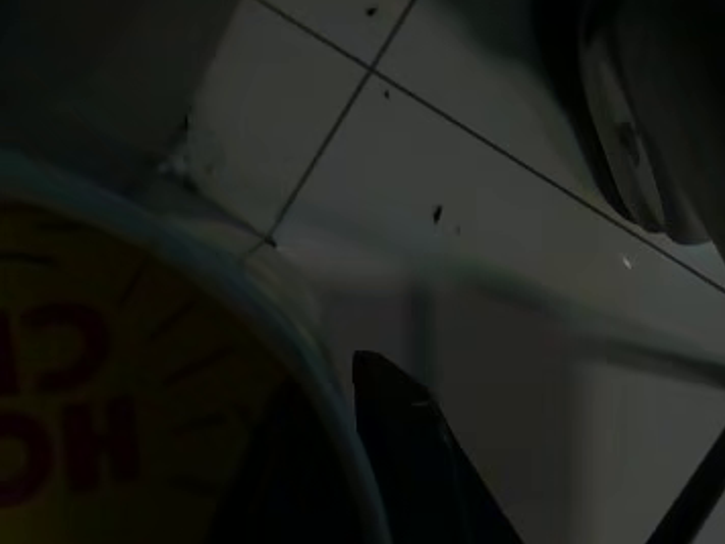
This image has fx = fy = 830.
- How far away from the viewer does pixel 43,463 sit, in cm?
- around 10.0 centimeters
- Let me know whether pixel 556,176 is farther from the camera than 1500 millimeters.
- no
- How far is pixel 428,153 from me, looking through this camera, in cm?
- around 64.9 centimeters
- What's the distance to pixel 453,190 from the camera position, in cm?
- around 65.8 centimeters
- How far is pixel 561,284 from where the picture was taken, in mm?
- around 681 millimeters
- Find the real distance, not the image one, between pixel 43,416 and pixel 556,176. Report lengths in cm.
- around 58.6 centimeters
